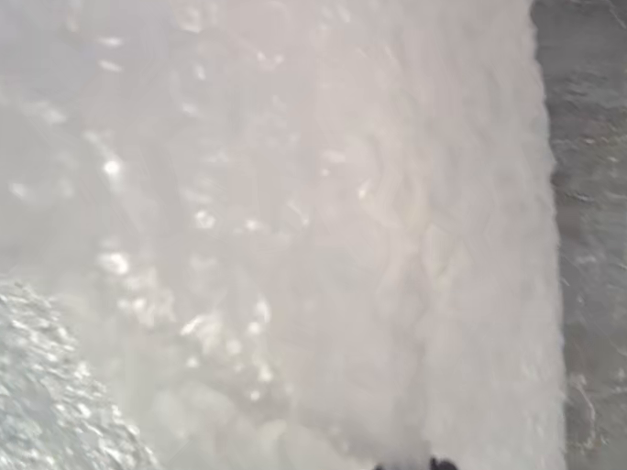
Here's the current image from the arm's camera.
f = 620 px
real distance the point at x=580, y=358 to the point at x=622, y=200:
5 cm.
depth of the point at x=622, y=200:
19 cm.
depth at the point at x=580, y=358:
21 cm.
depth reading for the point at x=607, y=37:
18 cm.
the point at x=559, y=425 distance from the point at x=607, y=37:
13 cm.
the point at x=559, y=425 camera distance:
22 cm.
